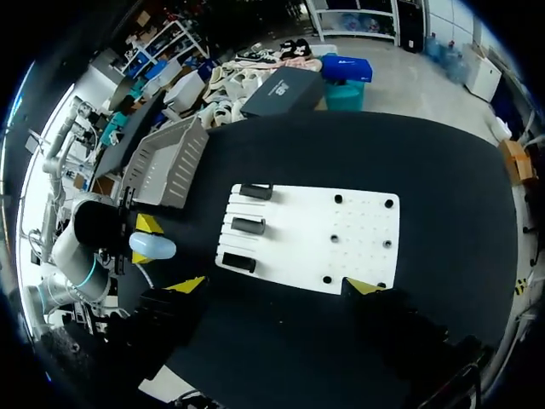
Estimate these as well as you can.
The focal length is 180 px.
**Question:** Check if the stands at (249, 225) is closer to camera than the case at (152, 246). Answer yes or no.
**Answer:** No.

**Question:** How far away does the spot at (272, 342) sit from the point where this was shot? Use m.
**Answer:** 0.242

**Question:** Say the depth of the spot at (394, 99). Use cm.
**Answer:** 108.4

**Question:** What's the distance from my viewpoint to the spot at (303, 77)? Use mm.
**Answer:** 566

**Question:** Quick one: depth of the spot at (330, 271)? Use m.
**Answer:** 0.241

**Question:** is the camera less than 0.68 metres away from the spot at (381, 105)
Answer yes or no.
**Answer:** No.

